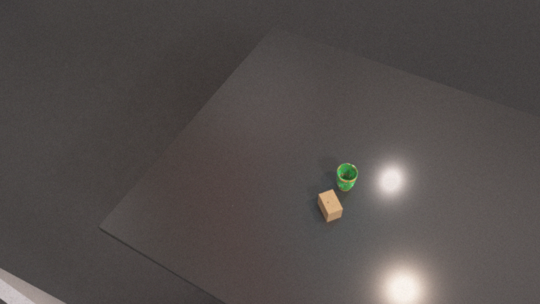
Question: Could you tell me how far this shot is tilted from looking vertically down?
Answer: 35 deg

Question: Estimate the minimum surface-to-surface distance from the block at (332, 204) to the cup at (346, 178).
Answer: 2.9 cm

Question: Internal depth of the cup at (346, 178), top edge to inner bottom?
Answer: 6.6 cm

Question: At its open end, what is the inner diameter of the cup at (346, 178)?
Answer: 5.1 cm

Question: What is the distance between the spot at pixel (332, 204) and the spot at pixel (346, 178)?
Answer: 12.1 cm

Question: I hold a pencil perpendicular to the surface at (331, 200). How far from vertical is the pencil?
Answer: 1 deg

